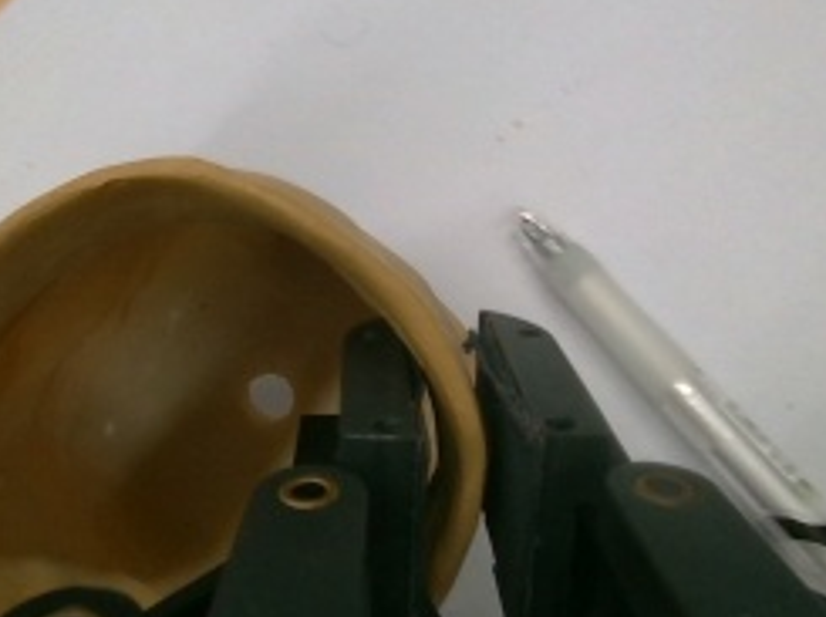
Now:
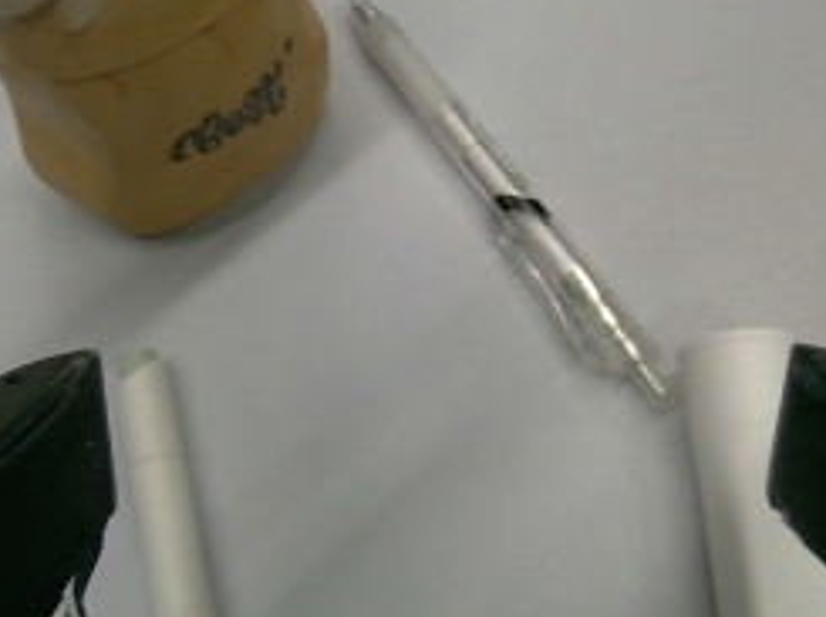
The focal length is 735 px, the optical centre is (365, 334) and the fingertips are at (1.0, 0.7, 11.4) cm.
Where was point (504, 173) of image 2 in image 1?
[780, 481]
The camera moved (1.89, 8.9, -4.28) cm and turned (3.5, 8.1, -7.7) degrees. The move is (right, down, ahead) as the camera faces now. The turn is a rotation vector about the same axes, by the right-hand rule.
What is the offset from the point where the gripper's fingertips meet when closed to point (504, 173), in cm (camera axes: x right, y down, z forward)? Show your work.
In image 1: (780, 481)
Lens distortion: small
With the camera's turn undone = (780, 481) rotated by (-3.5, -8.1, 7.7) degrees = (633, 563)
Parallax in y = 563 - 173 = 390 px
Pixels from centre = 563 - 334 = 229 px
Depth = (focal length · move down - pixels from centre · move ahead) / parallax = (735 · 8.9 - 229 · (-4.28)) / 390 = (6541.5 - (-980.12)) / 390 = 7521.62 / 390 = 19.3 cm
Right of the camera = (x - centre x) · depth / focal length = (504 - 365) · 19.3 / 735 = 3.6 cm
Down from the camera = (y - centre y) · depth / focal length = (173 - 334) · 19.3 / 735 = -4.2 cm
Offset = (right, down, depth) - fingertips = (3.6, -4.2, 19.3) - (1.0, 0.7, 11.4) = (2.6, -4.9, 7.9) cm
Between the fingers? no
